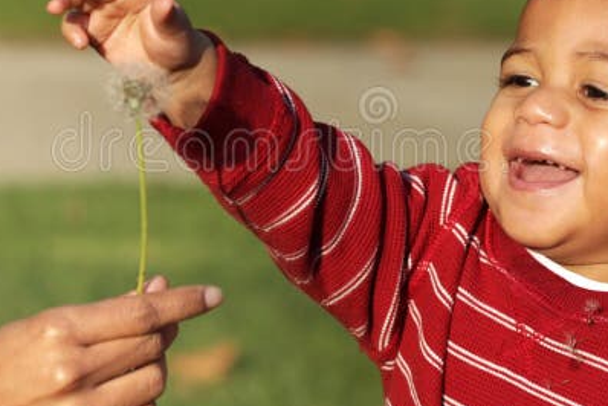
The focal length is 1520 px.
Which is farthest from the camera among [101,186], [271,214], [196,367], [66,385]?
[101,186]

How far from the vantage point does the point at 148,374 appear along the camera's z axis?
1.97 m

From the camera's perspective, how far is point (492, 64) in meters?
8.00

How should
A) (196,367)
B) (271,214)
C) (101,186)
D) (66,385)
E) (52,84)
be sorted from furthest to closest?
(52,84) → (101,186) → (196,367) → (271,214) → (66,385)

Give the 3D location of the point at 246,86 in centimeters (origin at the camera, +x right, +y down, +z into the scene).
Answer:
(-8, -17, 223)

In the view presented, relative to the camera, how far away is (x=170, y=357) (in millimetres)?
4593

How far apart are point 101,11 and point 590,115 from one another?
2.41 feet

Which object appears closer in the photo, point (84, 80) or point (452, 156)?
point (452, 156)

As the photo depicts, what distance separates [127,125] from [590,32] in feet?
14.1

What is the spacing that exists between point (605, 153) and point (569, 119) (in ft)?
0.24

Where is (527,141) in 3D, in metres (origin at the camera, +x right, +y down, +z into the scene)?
(0.33, -0.09, 2.26)

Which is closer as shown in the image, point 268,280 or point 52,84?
point 268,280

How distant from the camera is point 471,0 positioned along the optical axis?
918cm

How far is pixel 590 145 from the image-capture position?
7.37ft

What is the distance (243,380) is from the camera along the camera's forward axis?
14.4 ft

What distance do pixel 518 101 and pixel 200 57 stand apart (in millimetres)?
488

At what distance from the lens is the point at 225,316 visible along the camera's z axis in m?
4.80

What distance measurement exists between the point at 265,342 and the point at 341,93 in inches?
105

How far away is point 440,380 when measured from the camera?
2.32 m

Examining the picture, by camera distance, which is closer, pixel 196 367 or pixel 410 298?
pixel 410 298

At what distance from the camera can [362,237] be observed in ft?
7.65

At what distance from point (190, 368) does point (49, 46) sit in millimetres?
4036

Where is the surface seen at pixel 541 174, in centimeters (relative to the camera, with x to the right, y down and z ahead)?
(36, -4, 229)
